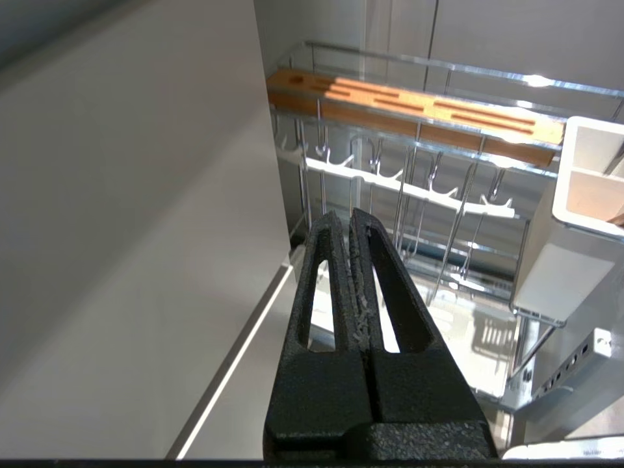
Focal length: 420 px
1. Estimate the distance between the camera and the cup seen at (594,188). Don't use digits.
Forty-one centimetres
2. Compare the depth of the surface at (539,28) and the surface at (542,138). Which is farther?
The surface at (539,28)
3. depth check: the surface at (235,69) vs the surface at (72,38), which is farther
The surface at (235,69)
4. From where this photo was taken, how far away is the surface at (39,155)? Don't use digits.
Eighteen centimetres
